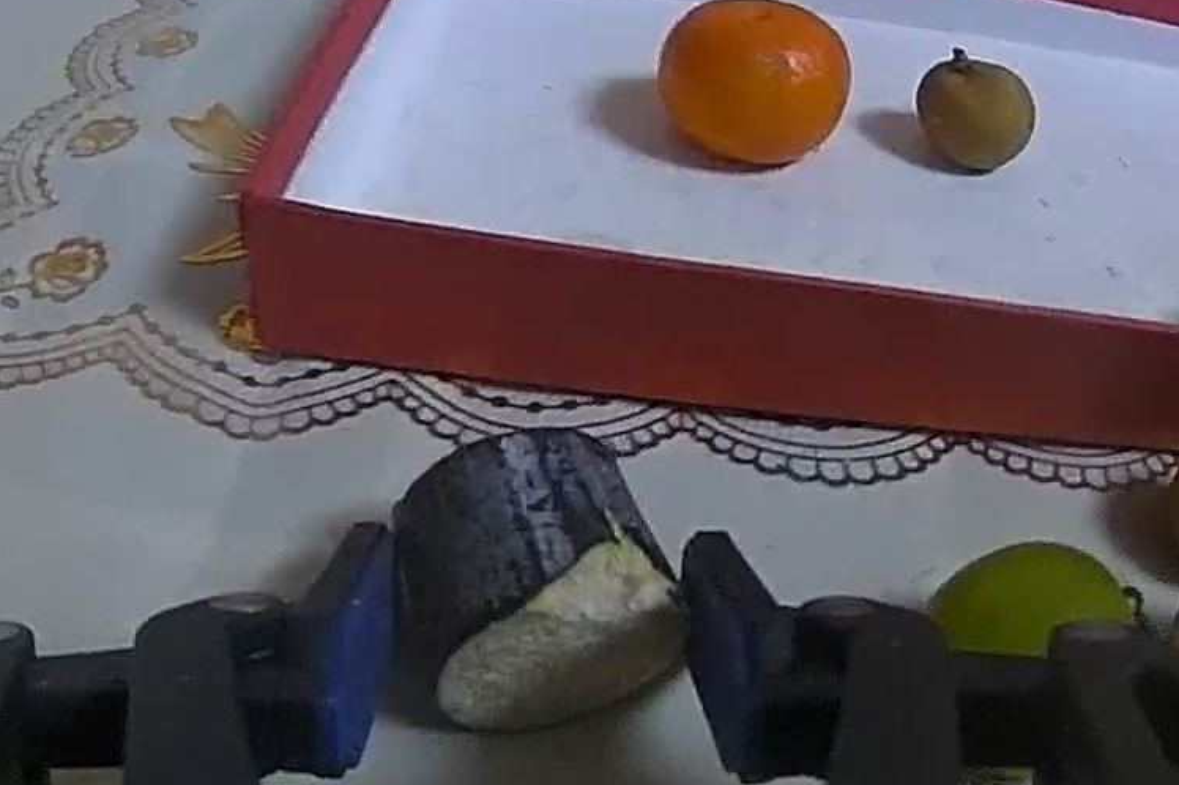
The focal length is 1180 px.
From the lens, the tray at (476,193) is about 26.1 cm away.
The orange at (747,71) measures 4.4 cm across.
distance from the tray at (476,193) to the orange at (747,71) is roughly 6.6 cm
